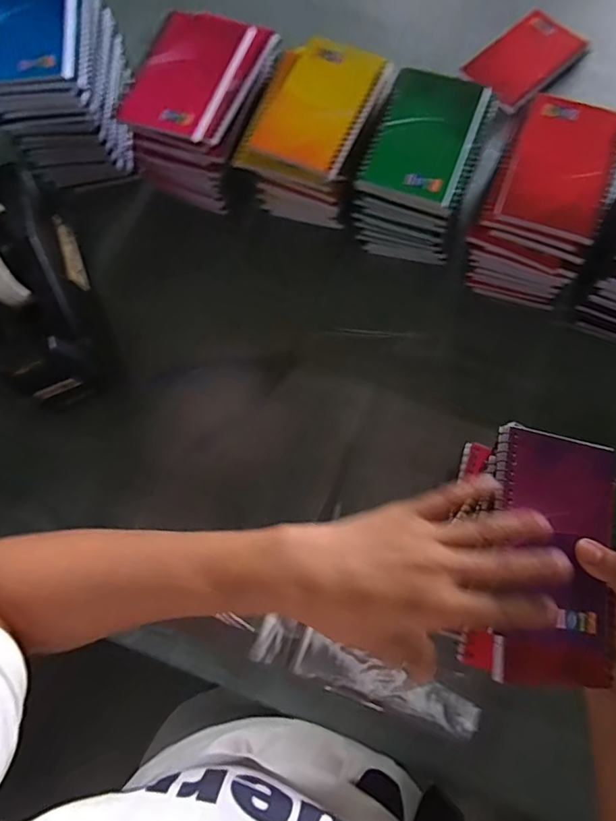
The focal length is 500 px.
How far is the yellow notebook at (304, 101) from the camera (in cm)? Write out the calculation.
Edge pixels: (318, 38), (254, 169)
Actual span: about 13.0 cm
Span in pixels = sqrt((318 - 254)^2 + (169 - 38)^2) = 146 px
Depth = focal length * actual span / span in pixels = 500 * 13.0 / 146 = 44.5 cm
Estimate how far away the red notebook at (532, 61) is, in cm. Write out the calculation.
Edge pixels: (499, 104), (583, 36)
Actual span: about 12.2 cm
Span in pixels = sqrt((583 - 499)^2 + (104 - 36)^2) = 108 px
Depth = focal length * actual span / span in pixels = 500 * 12.2 / 108 = 56.5 cm
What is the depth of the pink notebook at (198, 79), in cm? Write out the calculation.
Edge pixels: (229, 18), (165, 135)
Actual span: about 12.2 cm
Span in pixels = sqrt((229 - 165)^2 + (135 - 18)^2) = 133 px
Depth = focal length * actual span / span in pixels = 500 * 12.2 / 133 = 45.9 cm
